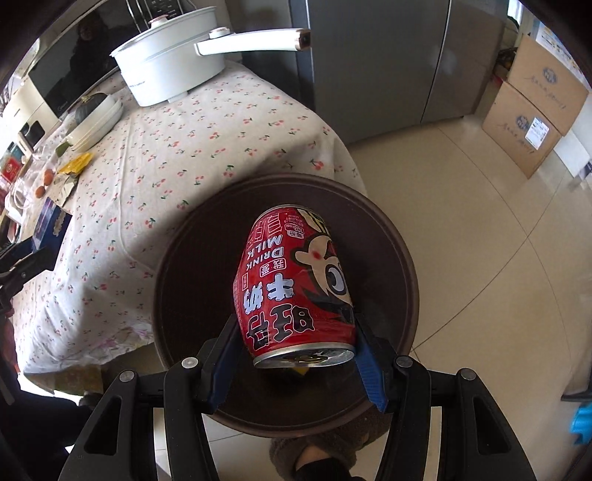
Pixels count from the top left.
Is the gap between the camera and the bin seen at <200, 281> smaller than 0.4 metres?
yes

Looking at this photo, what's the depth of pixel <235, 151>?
0.218 metres

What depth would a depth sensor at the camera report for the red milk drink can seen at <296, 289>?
0.094 metres

